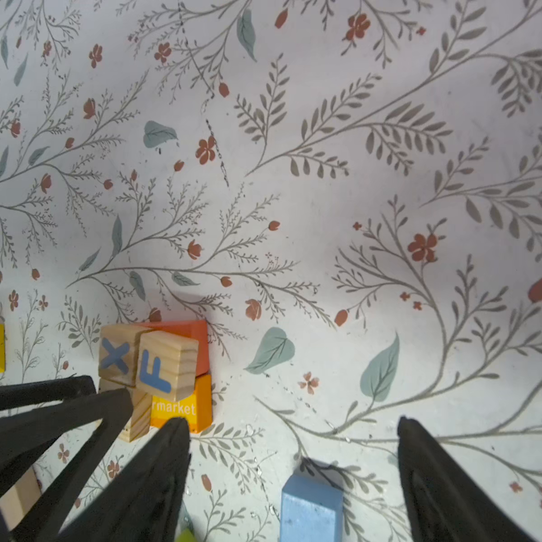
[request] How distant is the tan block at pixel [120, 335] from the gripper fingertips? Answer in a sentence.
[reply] The straight-line distance between the gripper tips and the tan block at pixel [120, 335] is 0.132 metres.
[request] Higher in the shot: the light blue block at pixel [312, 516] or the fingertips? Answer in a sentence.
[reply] In the shot, the fingertips appear higher than the light blue block at pixel [312, 516].
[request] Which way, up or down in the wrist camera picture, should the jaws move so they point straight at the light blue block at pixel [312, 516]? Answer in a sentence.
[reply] To face the light blue block at pixel [312, 516] head-on, the arm should shift in its camera frame down.
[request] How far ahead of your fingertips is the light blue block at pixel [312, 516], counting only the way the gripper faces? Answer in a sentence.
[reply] The light blue block at pixel [312, 516] lies ahead of the gripper tips, along the gripper axis, by 0.017 metres.
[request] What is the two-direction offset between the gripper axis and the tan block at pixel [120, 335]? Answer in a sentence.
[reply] It's 0.100 metres left and 0.028 metres down in the gripper's frame.
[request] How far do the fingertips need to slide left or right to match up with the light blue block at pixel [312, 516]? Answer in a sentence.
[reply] Seen from the wrist camera, the light blue block at pixel [312, 516] is offset from the fingertips by 0.010 metres right.
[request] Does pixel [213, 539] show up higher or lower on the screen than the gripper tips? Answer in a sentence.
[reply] Pixel [213, 539] is lower in the photo.
